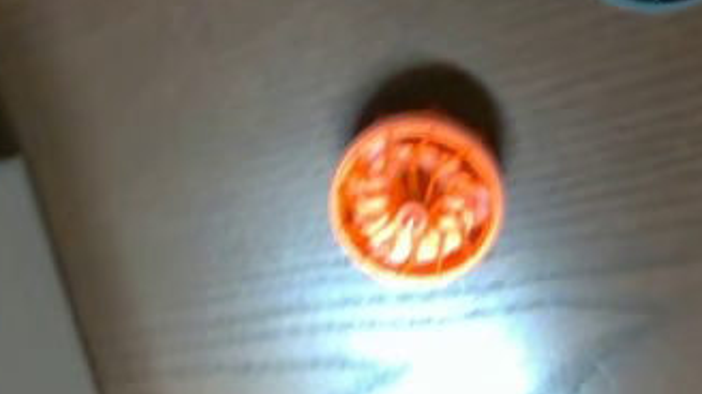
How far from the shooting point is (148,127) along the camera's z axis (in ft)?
0.765

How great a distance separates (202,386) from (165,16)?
137 millimetres

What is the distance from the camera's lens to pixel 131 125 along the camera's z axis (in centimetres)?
23.4

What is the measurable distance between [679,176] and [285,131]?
0.122 meters

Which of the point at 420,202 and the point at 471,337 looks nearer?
the point at 420,202

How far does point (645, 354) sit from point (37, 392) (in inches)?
8.15

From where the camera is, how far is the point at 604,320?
22.9cm

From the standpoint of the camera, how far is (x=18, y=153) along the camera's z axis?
24.5 centimetres

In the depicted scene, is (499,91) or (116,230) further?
(116,230)

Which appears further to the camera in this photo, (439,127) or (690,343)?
(690,343)

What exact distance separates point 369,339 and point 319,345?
1.8cm

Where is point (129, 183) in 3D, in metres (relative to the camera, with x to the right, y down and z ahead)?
(-0.077, -0.005, 0.241)

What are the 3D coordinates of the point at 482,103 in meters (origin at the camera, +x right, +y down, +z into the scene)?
(0.040, -0.028, 0.213)

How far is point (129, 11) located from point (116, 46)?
0.040 feet

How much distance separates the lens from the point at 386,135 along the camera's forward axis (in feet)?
0.649

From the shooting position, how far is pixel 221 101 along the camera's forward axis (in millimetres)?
226

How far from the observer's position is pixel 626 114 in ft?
0.682

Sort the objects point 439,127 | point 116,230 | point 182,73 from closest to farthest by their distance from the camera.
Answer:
1. point 439,127
2. point 182,73
3. point 116,230

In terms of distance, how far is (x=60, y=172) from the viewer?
0.244 meters

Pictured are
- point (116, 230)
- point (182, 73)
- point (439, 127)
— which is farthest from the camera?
point (116, 230)

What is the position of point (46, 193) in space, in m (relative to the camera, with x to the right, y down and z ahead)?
(-0.110, -0.001, 0.248)

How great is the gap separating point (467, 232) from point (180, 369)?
12.9 cm

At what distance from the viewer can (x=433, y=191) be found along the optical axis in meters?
0.199
